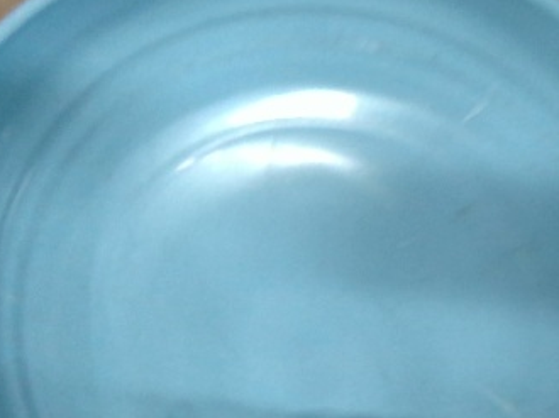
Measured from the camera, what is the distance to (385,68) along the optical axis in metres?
0.150

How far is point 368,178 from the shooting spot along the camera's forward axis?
0.156 meters

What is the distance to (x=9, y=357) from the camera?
18.0 centimetres

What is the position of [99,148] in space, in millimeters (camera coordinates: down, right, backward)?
(-14, -43, -169)

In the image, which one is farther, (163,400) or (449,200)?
(163,400)

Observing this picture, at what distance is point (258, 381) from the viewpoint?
0.555ft

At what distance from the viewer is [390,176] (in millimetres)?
155

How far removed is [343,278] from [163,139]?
0.055 metres

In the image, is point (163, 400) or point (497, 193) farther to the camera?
point (163, 400)

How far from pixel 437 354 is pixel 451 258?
2.5 cm

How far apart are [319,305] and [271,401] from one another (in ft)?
0.096

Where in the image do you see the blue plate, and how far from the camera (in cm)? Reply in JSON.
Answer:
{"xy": [317, 190], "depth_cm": 16.0}

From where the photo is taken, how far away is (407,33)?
145mm

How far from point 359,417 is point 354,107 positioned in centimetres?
7.7

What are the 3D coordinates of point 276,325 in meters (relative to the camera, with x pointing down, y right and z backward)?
(0.029, 0.000, -0.166)

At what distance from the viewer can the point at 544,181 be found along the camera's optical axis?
0.473ft

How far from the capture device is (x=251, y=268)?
166 millimetres

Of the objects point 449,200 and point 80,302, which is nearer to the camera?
point 449,200
